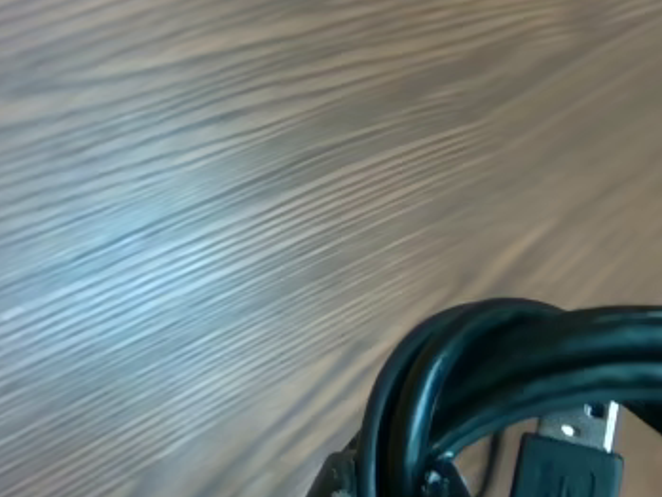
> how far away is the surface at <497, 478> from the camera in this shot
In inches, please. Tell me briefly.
Estimated at 11.7 in.
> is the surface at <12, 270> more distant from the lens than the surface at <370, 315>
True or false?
false
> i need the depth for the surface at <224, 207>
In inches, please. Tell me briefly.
11.3 in, roughly.
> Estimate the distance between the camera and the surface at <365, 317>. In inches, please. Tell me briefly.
Close to 11.7 in.
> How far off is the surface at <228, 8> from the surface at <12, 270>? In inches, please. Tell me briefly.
roughly 6.2 in
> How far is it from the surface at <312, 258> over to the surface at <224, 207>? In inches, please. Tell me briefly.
1.8 in
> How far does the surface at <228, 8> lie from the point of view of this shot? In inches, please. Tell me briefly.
That's 12.4 in.
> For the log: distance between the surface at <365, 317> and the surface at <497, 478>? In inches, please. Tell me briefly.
4.2 in
